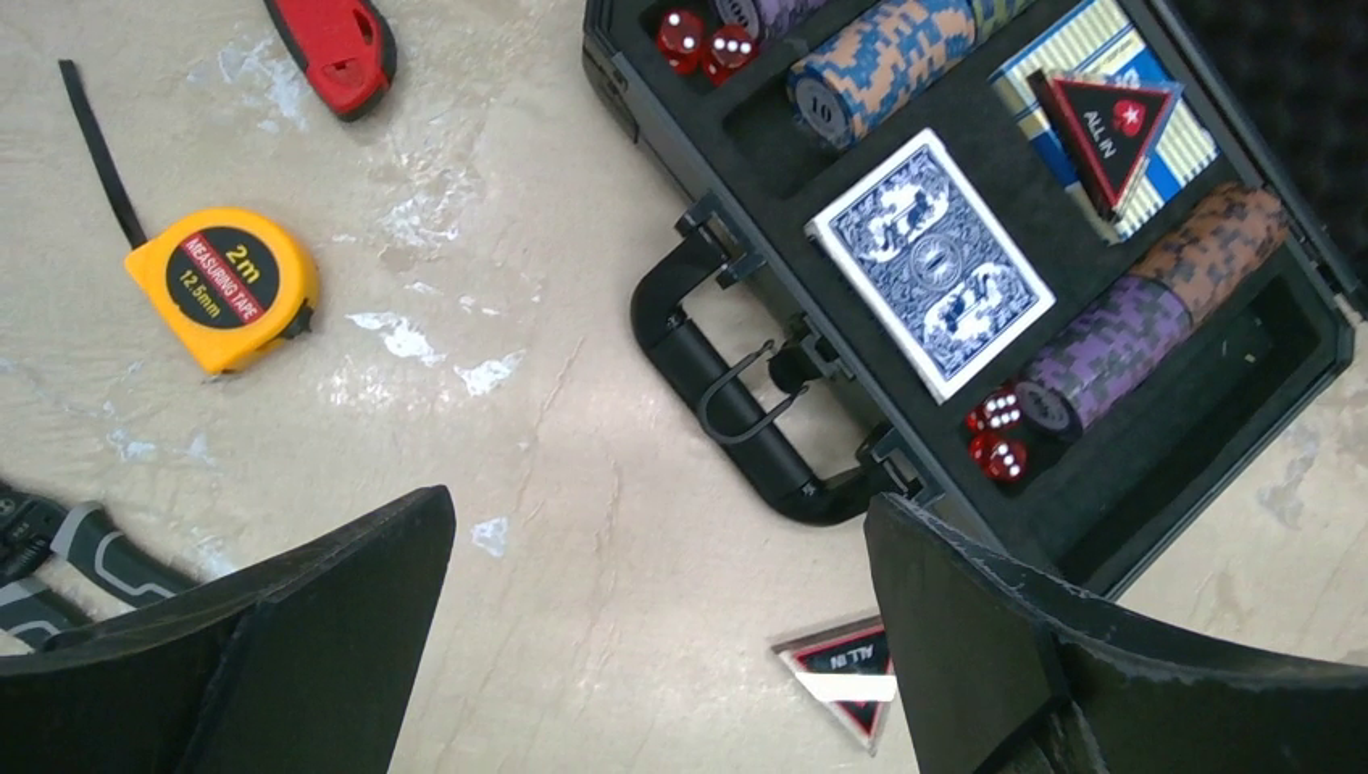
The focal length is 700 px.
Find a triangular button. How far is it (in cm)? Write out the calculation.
Position in the image: (1109, 113)
Endpoints: (1093, 204), (1105, 78)
Apparent span = √((1105 − 1093)² + (204 − 78)²) = 127 px
Actual span ≈ 5.1 cm
Distance from the camera = focal length × actual span ÷ apparent span = 700 × 5.1 ÷ 127 = 28.1 cm
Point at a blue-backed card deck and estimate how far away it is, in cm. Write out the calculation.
Position in the image: (909, 233)
Endpoints: (865, 177), (1001, 351)
Apparent span = √((1001 − 865)² + (351 − 177)²) = 221 px
Actual span ≈ 8.9 cm
Distance from the camera = focal length × actual span ÷ apparent span = 700 × 8.9 ÷ 221 = 28.2 cm
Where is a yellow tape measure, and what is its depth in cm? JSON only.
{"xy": [225, 274], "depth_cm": 26.8}
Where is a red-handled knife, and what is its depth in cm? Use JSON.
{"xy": [325, 49], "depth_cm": 27.5}
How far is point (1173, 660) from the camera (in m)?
0.064
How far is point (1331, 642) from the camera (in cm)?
38.2
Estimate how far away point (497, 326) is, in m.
0.306
